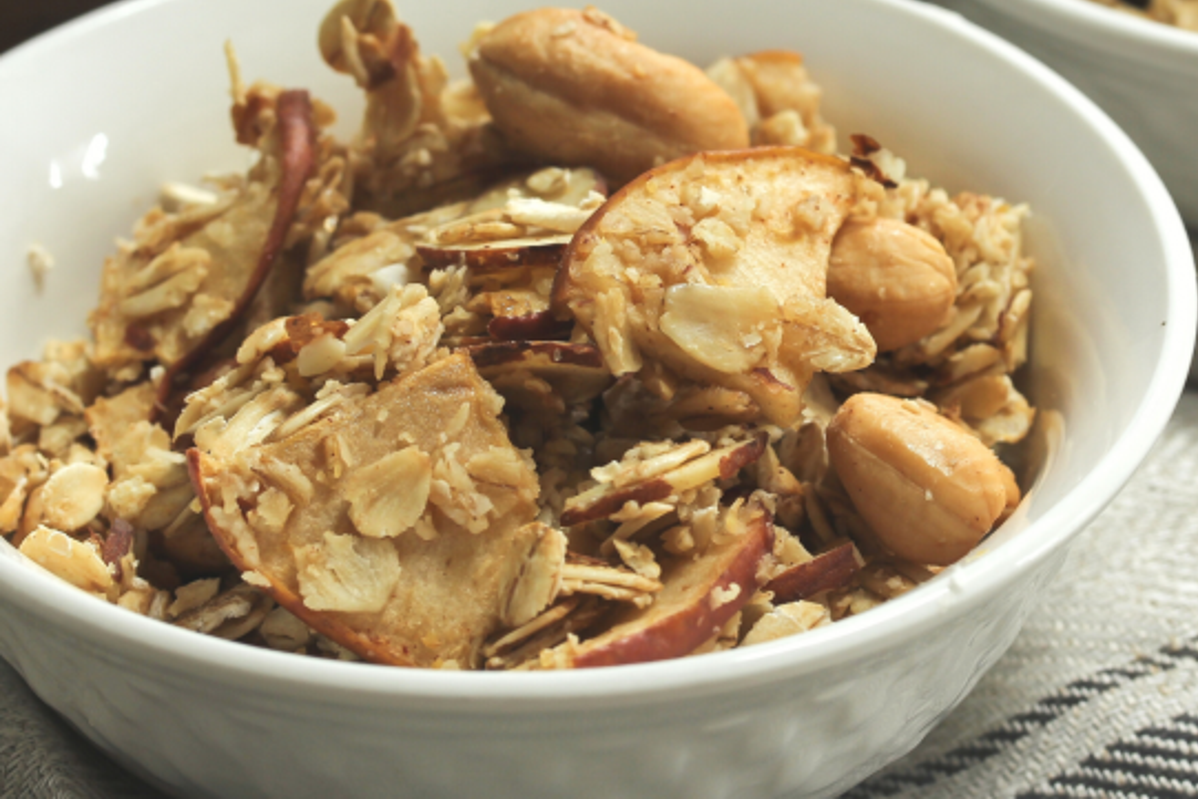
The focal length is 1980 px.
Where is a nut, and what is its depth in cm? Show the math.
Location: (599, 94)
Edges: (470, 58), (747, 138)
Apparent size = √((747 − 470)² + (138 − 58)²) = 288 px
True size ≈ 2.2 cm
Depth = focal length × true size ÷ apparent size = 1980 × 2.2 ÷ 288 = 15.1 cm
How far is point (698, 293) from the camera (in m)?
0.131
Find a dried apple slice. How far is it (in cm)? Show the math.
Location: (381, 519)
Edges: (213, 532), (532, 505)
Apparent size = √((532 − 213)² + (532 − 505)²) = 320 px
True size ≈ 2.1 cm
Depth = focal length × true size ÷ apparent size = 1980 × 2.1 ÷ 320 = 13.0 cm
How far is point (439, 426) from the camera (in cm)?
13.1
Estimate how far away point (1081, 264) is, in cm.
15.6
